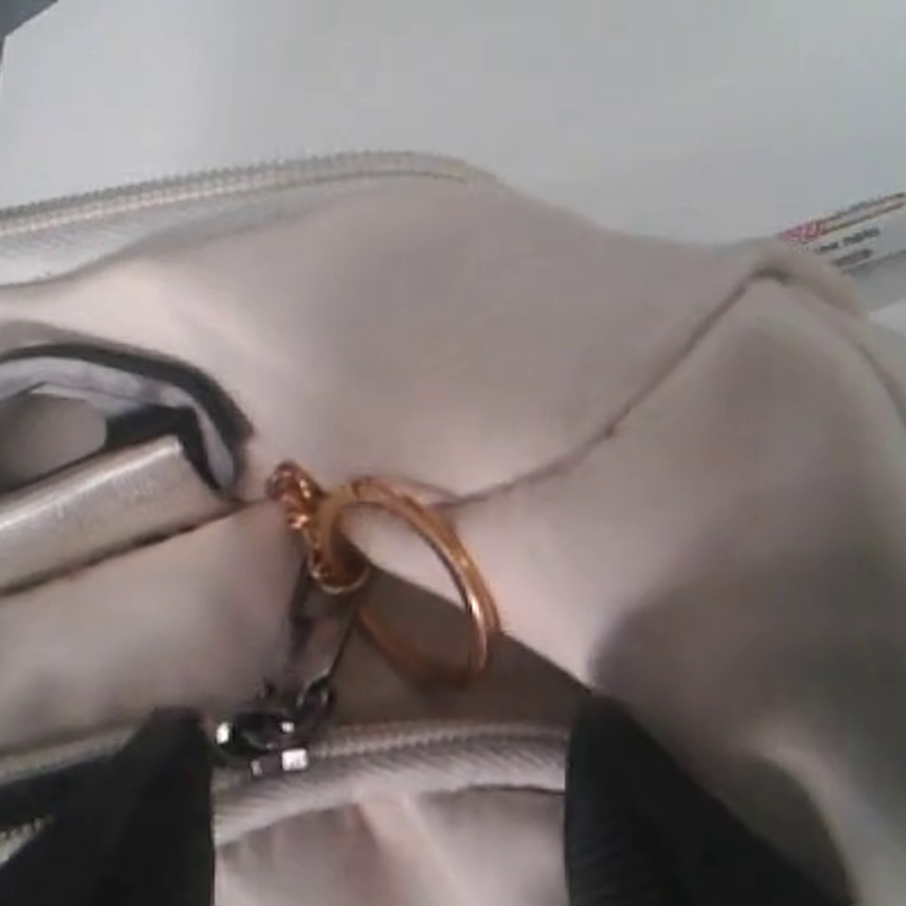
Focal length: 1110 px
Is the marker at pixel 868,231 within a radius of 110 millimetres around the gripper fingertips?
nope
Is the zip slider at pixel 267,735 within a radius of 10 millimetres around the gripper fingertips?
nope
